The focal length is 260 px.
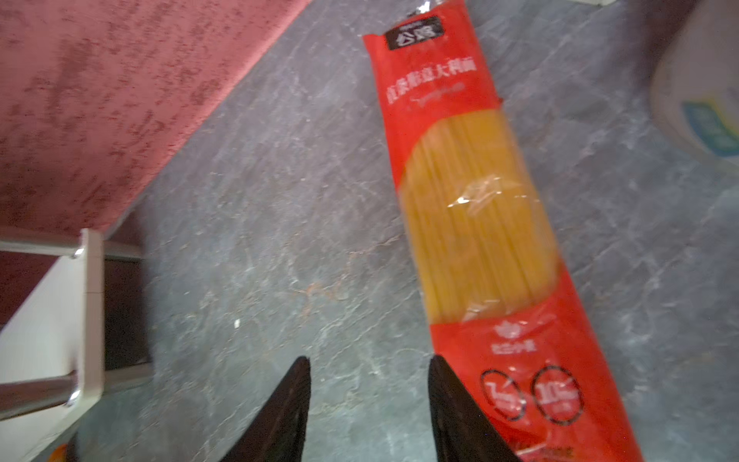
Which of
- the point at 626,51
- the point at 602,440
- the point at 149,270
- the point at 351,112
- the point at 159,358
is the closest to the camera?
the point at 602,440

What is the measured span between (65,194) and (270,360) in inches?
17.86

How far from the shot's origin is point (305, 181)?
10.12 inches

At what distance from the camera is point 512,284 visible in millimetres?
131

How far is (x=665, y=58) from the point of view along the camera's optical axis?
0.482 ft

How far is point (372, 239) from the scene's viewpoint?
21.0 cm

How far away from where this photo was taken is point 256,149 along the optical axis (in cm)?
30.3

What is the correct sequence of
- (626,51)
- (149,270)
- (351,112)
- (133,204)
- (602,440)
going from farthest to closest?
(133,204) → (149,270) → (351,112) → (626,51) → (602,440)

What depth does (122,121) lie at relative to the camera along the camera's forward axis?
359mm

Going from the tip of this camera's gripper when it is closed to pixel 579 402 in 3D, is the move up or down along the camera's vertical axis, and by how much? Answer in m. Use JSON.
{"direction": "down", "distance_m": 0.020}

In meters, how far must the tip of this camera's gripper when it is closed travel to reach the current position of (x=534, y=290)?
0.092

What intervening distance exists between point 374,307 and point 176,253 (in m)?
0.285

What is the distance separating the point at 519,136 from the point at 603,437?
155 millimetres

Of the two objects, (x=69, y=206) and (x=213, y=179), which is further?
(x=69, y=206)

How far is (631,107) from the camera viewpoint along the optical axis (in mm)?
151

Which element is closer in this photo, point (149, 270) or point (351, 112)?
point (351, 112)

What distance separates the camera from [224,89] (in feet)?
1.226

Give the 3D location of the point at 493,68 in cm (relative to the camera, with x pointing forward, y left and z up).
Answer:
(19.6, -9.7, 11.0)

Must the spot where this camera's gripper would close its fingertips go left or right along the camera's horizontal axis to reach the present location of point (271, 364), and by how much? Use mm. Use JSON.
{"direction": "left", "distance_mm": 81}

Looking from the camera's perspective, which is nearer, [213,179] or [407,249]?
[407,249]

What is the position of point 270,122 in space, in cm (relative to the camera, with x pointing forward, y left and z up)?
(30.3, 11.0, 11.1)

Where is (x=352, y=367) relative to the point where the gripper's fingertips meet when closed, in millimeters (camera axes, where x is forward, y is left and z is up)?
(100, 8, -50)

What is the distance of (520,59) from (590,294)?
15.5 centimetres

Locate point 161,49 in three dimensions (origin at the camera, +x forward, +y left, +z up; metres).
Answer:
(0.315, 0.248, 0.199)

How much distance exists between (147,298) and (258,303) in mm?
205

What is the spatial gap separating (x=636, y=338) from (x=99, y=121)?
0.569 m

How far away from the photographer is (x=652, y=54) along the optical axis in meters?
0.151
